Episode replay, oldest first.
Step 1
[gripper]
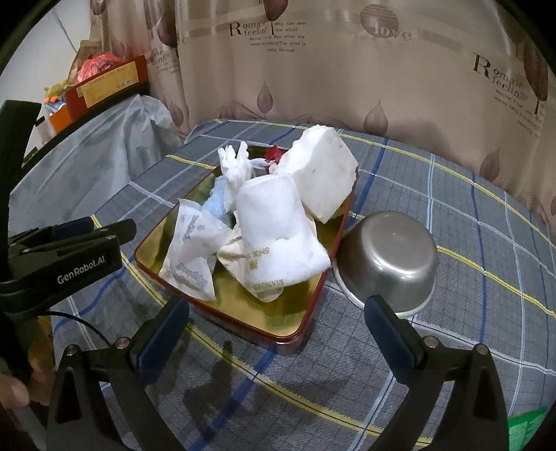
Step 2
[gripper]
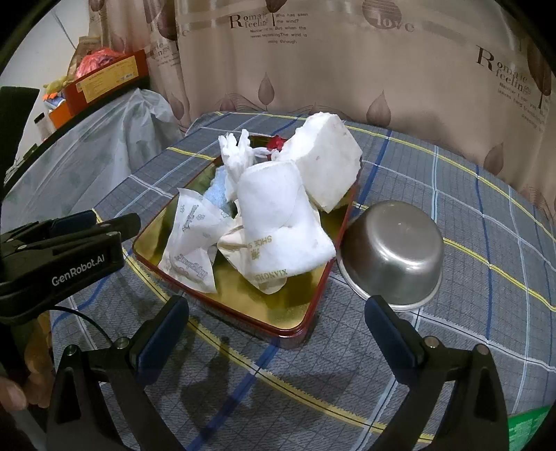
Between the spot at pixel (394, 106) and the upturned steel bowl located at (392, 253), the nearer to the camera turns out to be the upturned steel bowl located at (392, 253).
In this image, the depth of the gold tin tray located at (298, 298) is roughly 7.2 inches.
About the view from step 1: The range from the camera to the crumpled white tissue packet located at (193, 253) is 7.3 inches.
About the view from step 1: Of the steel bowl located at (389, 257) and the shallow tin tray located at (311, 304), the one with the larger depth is the steel bowl.
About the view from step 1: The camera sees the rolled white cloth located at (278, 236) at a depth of 5.8 inches.
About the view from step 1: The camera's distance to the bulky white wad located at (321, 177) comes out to 7.2 inches.
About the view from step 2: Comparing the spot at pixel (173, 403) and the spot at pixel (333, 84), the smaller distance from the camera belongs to the spot at pixel (173, 403).
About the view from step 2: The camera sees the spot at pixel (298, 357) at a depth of 5.9 inches.
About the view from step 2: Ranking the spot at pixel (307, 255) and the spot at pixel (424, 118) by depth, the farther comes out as the spot at pixel (424, 118).
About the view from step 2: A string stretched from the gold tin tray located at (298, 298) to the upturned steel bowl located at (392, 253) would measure 3.6 inches.
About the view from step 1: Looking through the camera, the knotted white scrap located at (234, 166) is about 7.1 inches away.
